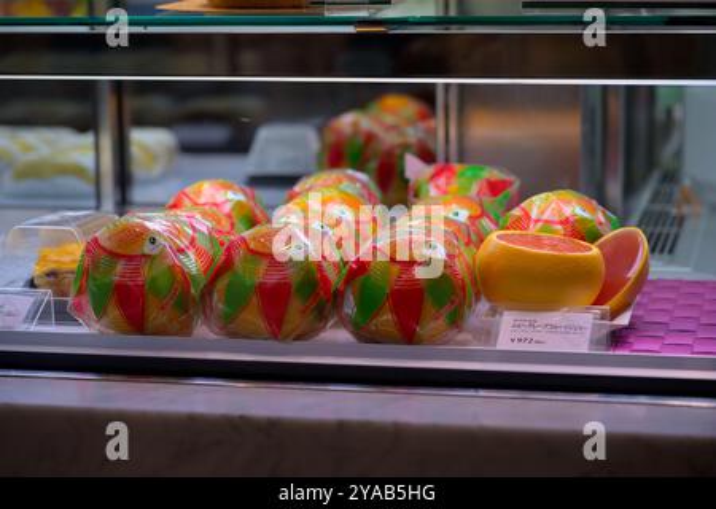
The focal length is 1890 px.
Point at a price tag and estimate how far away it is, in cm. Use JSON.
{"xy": [544, 331], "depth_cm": 143.7}
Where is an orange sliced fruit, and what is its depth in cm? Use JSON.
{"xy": [538, 271], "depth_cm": 145.7}
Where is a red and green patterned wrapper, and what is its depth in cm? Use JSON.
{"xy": [145, 274], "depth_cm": 147.0}
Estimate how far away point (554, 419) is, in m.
1.378
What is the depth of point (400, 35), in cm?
140.9
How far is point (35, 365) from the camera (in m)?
1.483
